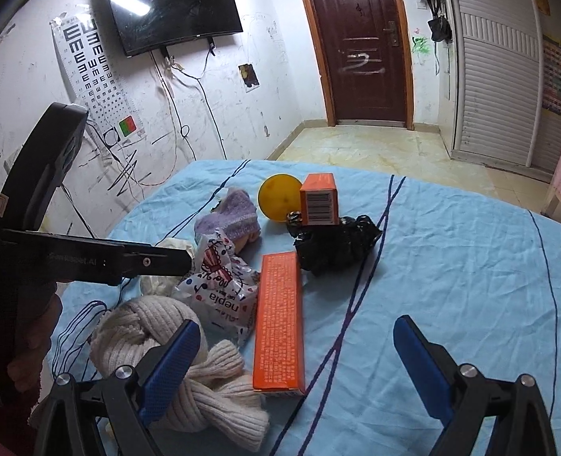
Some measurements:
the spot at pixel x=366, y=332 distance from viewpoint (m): 0.13
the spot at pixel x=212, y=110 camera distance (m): 1.32
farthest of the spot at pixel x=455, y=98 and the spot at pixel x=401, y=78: spot at pixel x=401, y=78
